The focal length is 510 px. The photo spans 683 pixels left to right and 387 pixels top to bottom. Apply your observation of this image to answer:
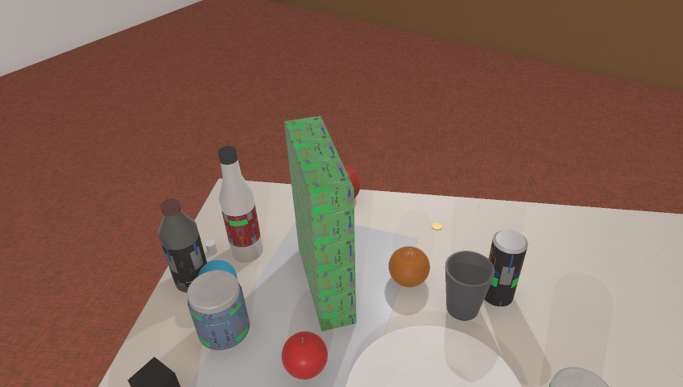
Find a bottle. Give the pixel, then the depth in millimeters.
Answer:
(238, 209), 880 millimeters

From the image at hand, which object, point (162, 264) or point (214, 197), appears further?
point (162, 264)

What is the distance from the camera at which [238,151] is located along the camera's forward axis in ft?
8.814

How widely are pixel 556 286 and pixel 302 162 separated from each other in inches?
20.08

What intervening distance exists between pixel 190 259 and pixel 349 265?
289mm

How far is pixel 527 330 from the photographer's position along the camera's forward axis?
82.3 centimetres

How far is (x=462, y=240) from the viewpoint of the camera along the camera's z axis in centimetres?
98.9

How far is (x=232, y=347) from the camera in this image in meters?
0.806

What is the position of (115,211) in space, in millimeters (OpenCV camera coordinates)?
(-1029, 83, 2327)

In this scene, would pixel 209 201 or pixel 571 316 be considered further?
pixel 209 201

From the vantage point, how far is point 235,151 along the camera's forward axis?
83.7cm

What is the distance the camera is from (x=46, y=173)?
2.577m

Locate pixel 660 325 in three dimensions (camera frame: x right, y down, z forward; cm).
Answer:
(51.4, 21.2, 82.3)

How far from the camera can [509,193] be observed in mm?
2347

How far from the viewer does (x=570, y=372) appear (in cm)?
64.1

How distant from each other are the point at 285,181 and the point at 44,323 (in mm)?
1147

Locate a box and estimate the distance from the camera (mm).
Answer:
(323, 220), 686 mm

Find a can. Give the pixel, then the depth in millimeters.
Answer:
(506, 266), 797 millimeters

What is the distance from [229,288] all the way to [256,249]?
18.6 centimetres

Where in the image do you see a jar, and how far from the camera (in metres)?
(218, 310), 0.751 metres

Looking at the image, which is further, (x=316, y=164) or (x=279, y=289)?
(x=279, y=289)
